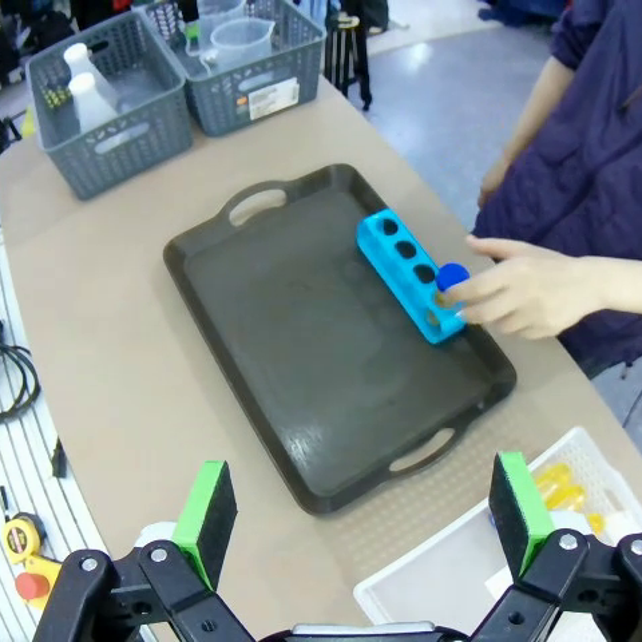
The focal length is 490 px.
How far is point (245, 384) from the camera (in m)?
0.538
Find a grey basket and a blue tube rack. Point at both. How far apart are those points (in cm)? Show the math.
Grey basket: pixel (150, 133), depth ≈ 60.8 cm
Blue tube rack: pixel (388, 244), depth ≈ 56.2 cm
Gap in the image plane ≈ 37.4 cm
Depth gap = 60.8 - 56.2 = 4.6 cm
Straight-line distance = sqrt(gap in the image plane^2 + depth gap^2) = sqrt(37.4^2 + 4.6^2) = 37.7 cm
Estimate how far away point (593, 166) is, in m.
0.528
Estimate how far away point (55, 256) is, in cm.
60.3
